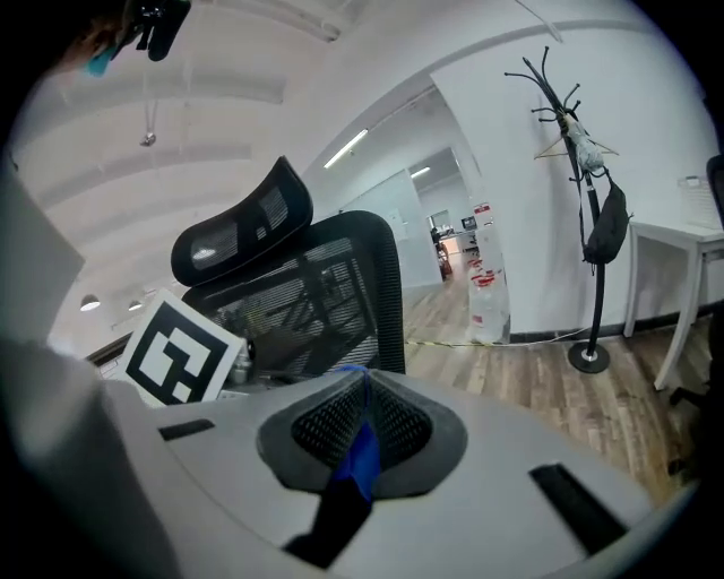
What's the camera depth reading for point (306, 157)? By my estimate, point (306, 157) is 169 centimetres from the camera.
From point (401, 225), how far is point (419, 144)? From point (401, 225) to point (419, 144) it is 157 centimetres.
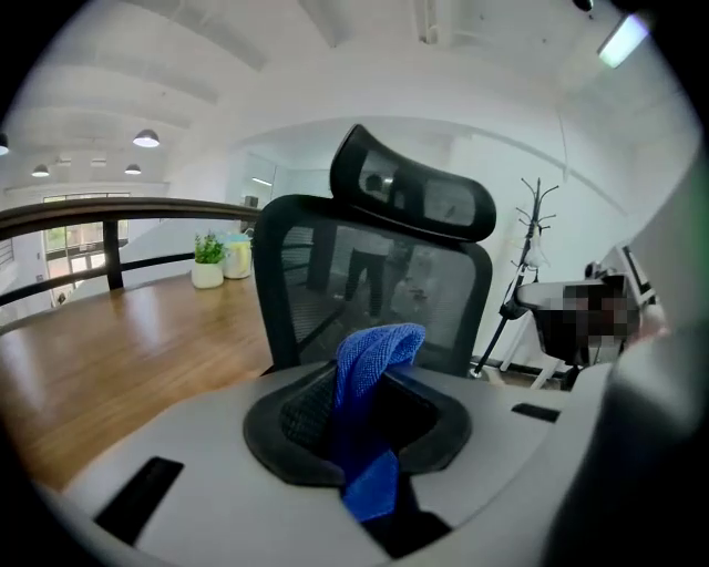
What's the camera depth reading for the blue cloth @ (360, 362)? By my estimate, the blue cloth @ (360, 362) is 8 centimetres from the camera.
From point (413, 381), how far is the blue cloth @ (360, 362)? From point (413, 381) to the blue cloth @ (360, 362) it is 3 centimetres.
